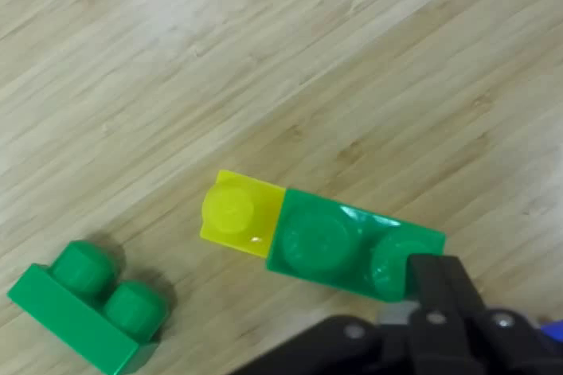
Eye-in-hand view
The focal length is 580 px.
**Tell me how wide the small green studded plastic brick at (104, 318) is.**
The span of the small green studded plastic brick at (104, 318) from edge to edge is 4 cm.

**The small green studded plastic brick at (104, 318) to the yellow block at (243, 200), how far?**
Taking depth into account, the small green studded plastic brick at (104, 318) and the yellow block at (243, 200) are 9 cm apart.

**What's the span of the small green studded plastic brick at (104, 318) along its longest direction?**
The real-world length of the small green studded plastic brick at (104, 318) comes to approximately 6 cm.

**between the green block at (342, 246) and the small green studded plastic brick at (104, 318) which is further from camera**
Of the pair the green block at (342, 246) and the small green studded plastic brick at (104, 318), the one farther out is the small green studded plastic brick.

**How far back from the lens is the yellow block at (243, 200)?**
From the lens, the yellow block at (243, 200) is about 23 cm away.

